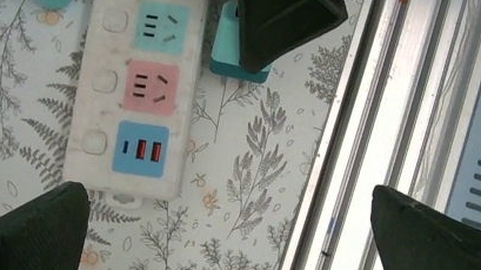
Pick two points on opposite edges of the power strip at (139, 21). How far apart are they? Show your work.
Physical size ≈ 7.7 cm
Opposite edges: (91, 14), (202, 32)
Size in pixels = √((202 - 91)² + (32 - 14)²) = 112 px
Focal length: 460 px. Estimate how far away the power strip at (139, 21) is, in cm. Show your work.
Distance = focal length · physical size / size in pixels = 460 · 7.7 / 112 = 31.6 cm
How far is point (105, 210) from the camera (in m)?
0.333
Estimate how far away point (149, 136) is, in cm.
30.7
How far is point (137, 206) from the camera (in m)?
0.329
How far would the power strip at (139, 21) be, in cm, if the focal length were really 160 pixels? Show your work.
Distance = focal length · physical size / size in pixels = 160 · 7.7 / 112 = 11.0 cm
